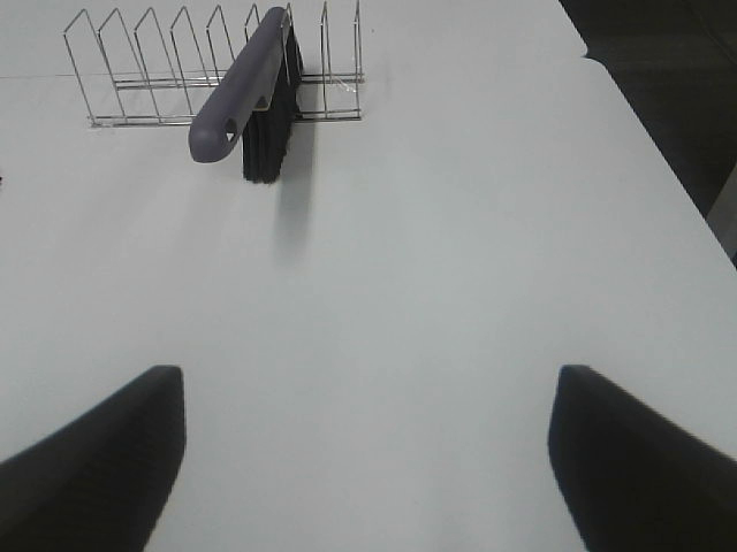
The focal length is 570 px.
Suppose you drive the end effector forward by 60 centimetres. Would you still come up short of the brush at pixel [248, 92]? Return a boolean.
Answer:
False
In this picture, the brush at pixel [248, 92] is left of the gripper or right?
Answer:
left
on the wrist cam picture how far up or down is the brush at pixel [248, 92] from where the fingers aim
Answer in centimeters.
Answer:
up: 3.1
